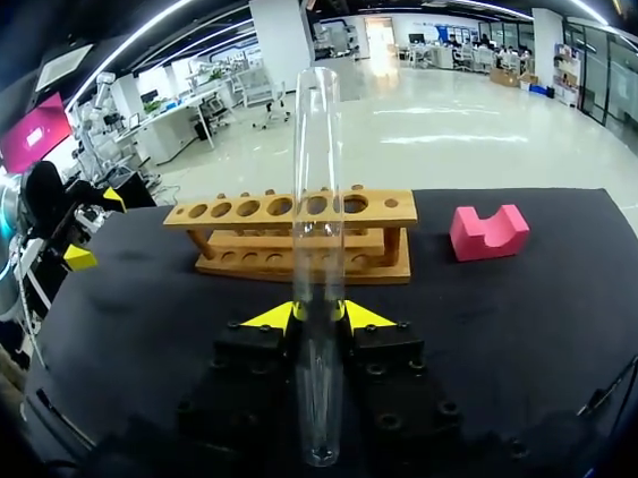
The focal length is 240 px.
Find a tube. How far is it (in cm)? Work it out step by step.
Pixel: (319, 288)
Endpoints: (293, 267), (343, 266)
Span in pixels = sqrt((343 - 293)**2 + (267 - 266)**2) = 50 px
Physical span ~ 2.0 cm
Depth = focal length * physical span / span in pixels = 240 * 2.0 / 50 = 9.6 cm
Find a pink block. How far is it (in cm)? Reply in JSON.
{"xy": [500, 236], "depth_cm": 19.9}
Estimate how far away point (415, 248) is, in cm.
23.9
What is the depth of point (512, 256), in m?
0.201
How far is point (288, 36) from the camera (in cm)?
367.3
